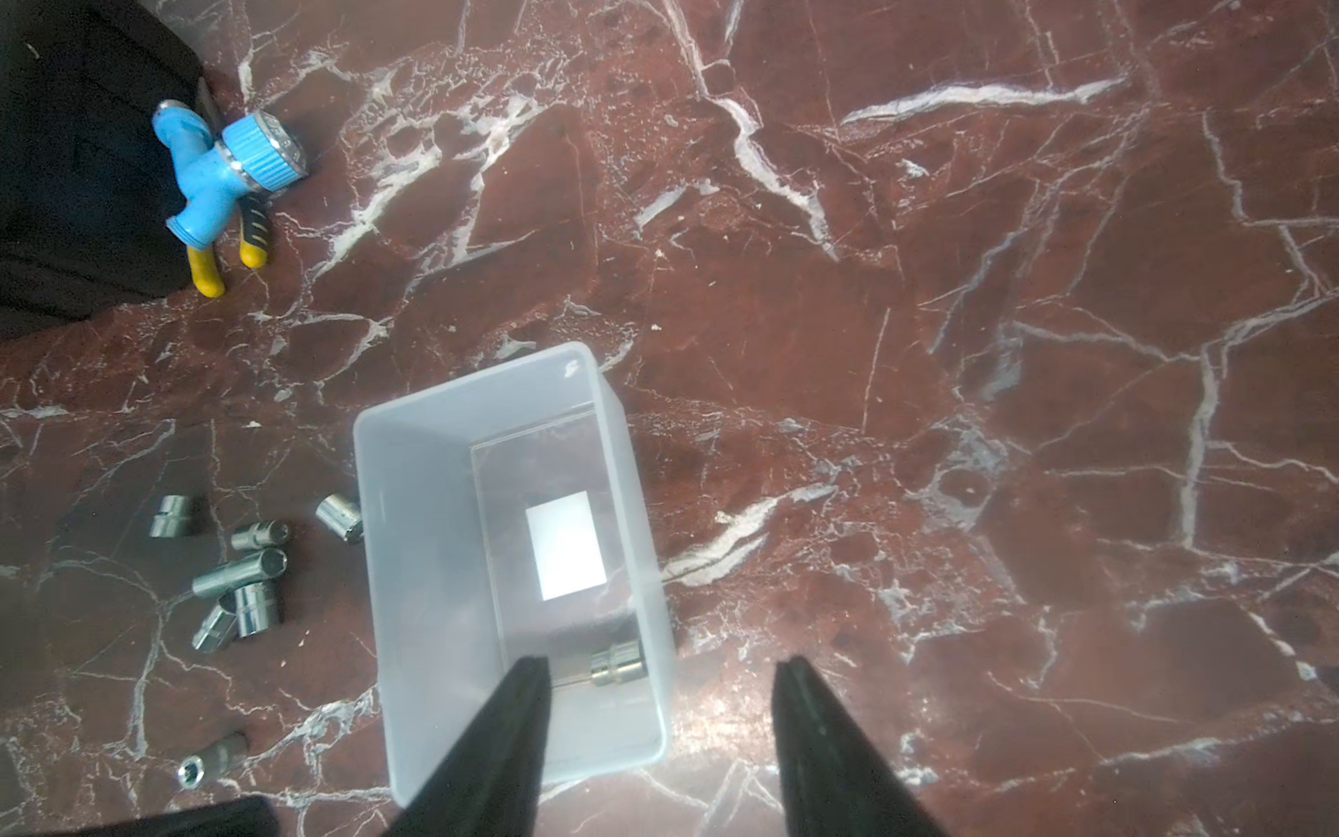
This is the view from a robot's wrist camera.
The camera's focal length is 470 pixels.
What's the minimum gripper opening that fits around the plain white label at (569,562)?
The plain white label at (569,562): about 3.5cm.
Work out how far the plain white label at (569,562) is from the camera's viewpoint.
24.6cm or so.
